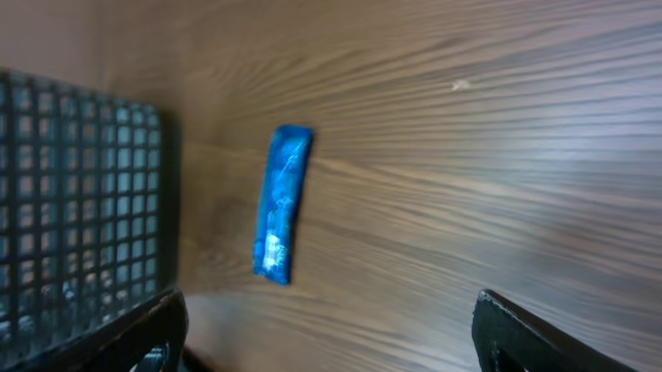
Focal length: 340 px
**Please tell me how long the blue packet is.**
about 191 mm

